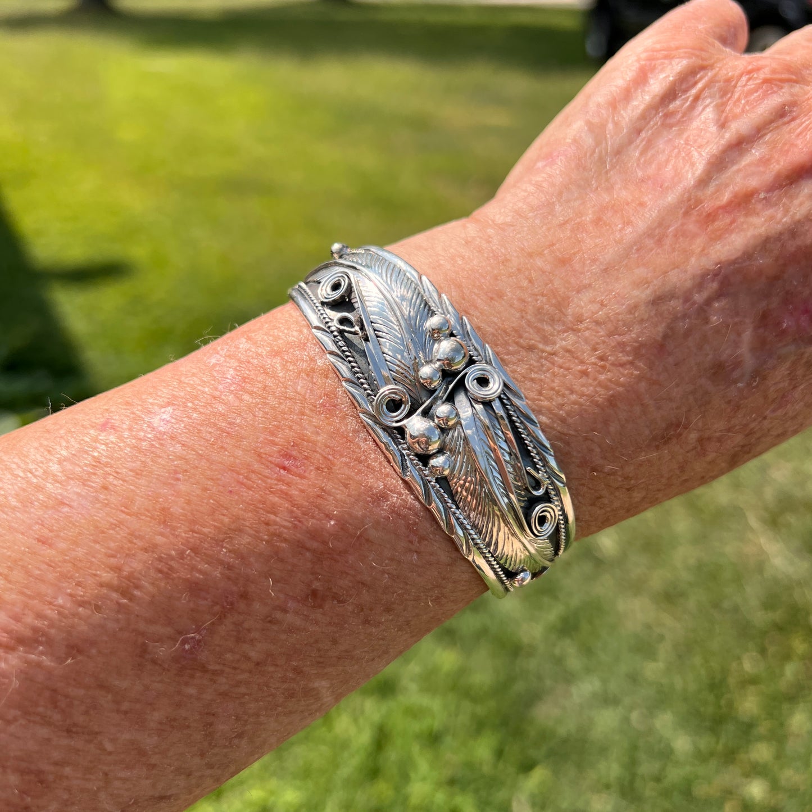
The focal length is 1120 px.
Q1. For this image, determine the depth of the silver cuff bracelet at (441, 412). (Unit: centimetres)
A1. Approximately 17 centimetres

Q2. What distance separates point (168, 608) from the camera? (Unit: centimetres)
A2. Approximately 16 centimetres

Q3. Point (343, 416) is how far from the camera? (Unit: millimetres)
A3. Approximately 176 millimetres

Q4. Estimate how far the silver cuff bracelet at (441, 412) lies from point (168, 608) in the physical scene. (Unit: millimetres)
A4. Approximately 50 millimetres

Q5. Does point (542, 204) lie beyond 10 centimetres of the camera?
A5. Yes

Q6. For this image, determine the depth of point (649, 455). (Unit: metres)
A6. Approximately 0.19 metres

